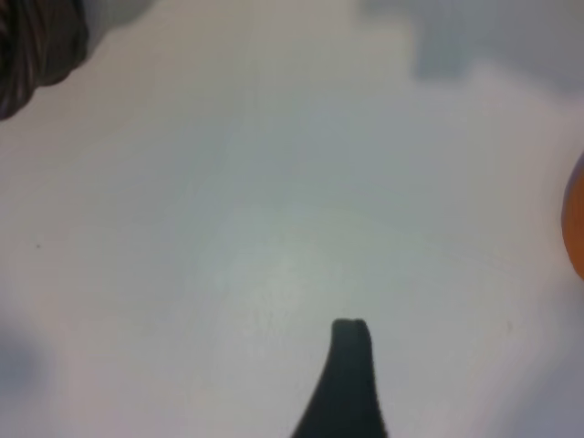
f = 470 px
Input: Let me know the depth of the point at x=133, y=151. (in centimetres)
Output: Along the camera's viewing axis, the point at x=133, y=151 is 30 centimetres out.
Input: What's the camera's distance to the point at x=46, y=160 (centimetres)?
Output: The z-distance from the camera to the point at x=46, y=160 is 31 centimetres.
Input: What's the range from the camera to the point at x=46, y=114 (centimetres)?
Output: The camera sees the point at x=46, y=114 at a depth of 31 centimetres.
